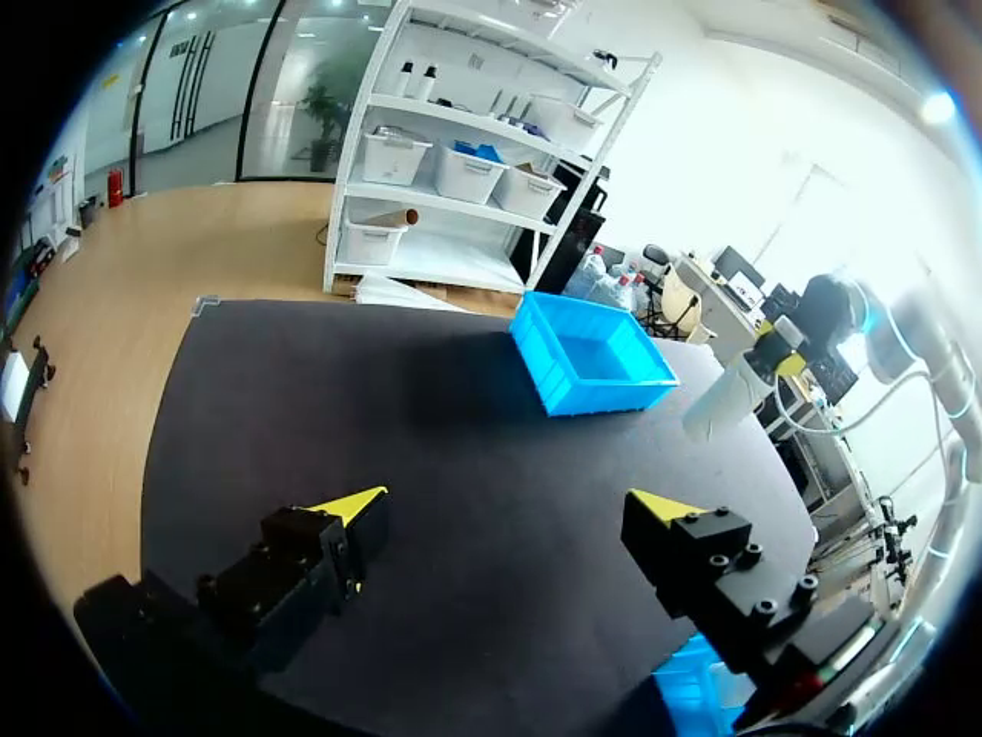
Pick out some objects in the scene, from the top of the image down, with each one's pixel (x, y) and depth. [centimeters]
1. white plastic bin: [566, 125]; 110.9 cm
2. white metal shelf: [490, 125]; 103.8 cm
3. white plastic bin: [390, 158]; 104.6 cm
4. white plastic bin: [459, 175]; 117.0 cm
5. white plastic bin: [522, 192]; 132.1 cm
6. white metal shelf: [422, 194]; 118.0 cm
7. brown cardboard tube: [407, 217]; 128.3 cm
8. white plastic bin: [359, 244]; 128.9 cm
9. white metal shelf: [421, 255]; 159.3 cm
10. computer monitor: [729, 263]; 211.8 cm
11. white plastic bottle: [593, 267]; 190.5 cm
12. white plastic bottle: [608, 290]; 177.6 cm
13. white desk: [734, 329]; 202.9 cm
14. blue plastic bin: [580, 356]; 51.0 cm

